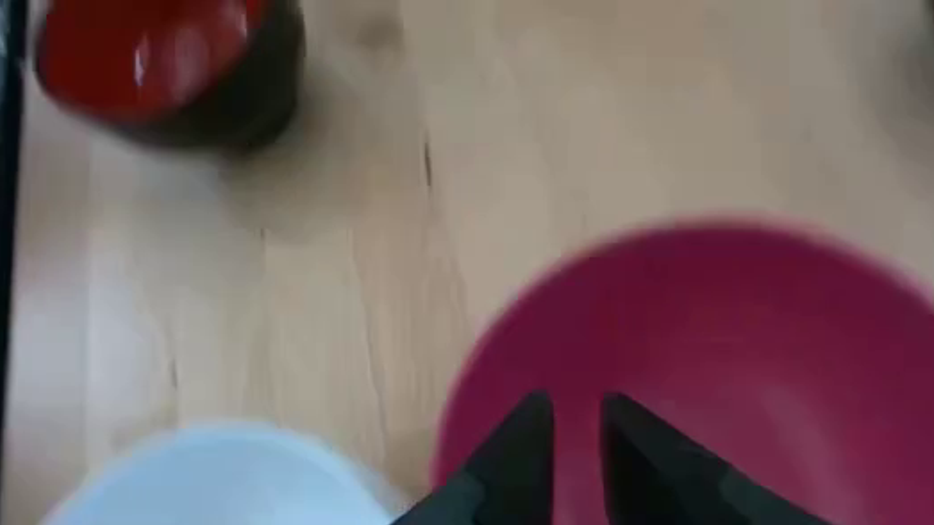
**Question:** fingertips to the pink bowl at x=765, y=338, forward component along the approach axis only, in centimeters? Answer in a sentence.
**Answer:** The gripper's remaining advance to be level with the pink bowl at x=765, y=338 is 8.1 centimeters.

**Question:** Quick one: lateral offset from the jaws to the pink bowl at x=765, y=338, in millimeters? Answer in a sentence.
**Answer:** The left/right displacement of the pink bowl at x=765, y=338 relative to the tool tip is 67 millimeters right.

